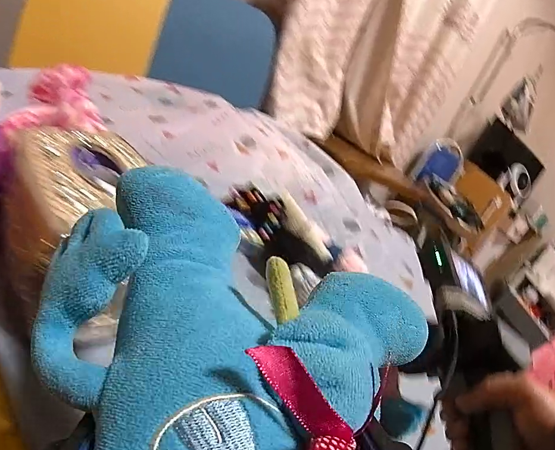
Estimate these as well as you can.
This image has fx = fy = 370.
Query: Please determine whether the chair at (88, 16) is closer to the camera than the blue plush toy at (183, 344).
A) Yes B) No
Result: B) No
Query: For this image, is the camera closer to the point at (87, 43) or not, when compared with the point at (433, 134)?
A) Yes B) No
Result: A) Yes
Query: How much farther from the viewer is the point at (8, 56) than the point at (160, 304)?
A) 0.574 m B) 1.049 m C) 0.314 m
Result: A) 0.574 m
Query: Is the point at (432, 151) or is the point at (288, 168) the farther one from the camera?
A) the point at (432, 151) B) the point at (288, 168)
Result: A) the point at (432, 151)
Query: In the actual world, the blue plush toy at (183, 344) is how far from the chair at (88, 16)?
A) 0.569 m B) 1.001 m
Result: B) 1.001 m
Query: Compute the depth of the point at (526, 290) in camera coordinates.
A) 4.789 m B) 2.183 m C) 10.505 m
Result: B) 2.183 m
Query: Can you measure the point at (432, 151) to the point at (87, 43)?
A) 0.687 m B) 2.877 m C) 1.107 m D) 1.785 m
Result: D) 1.785 m
